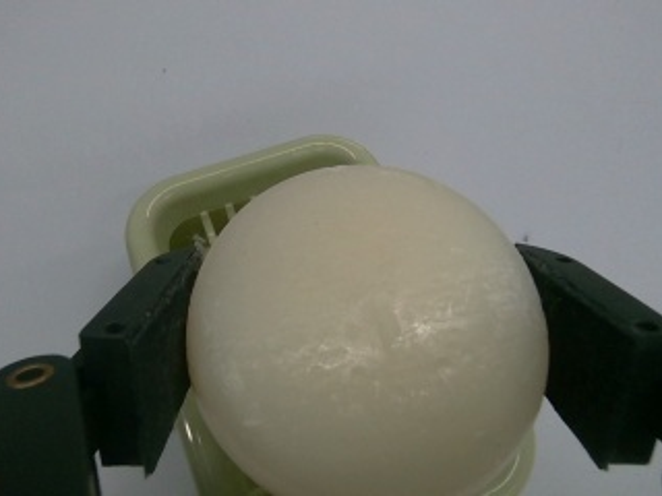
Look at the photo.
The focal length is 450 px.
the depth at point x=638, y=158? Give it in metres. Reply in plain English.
The distance from the camera to point x=638, y=158 is 0.209m.
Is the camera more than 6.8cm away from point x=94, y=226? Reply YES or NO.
YES
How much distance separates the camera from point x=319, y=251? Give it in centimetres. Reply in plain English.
The z-distance from the camera to point x=319, y=251 is 7.6cm.
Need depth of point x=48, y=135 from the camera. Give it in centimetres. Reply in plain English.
Point x=48, y=135 lies at roughly 18.2cm from the camera.
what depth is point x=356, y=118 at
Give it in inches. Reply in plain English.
Looking through the camera, point x=356, y=118 is about 8.0in away.
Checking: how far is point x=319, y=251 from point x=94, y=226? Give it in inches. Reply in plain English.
The distance of point x=319, y=251 from point x=94, y=226 is about 5.0in.
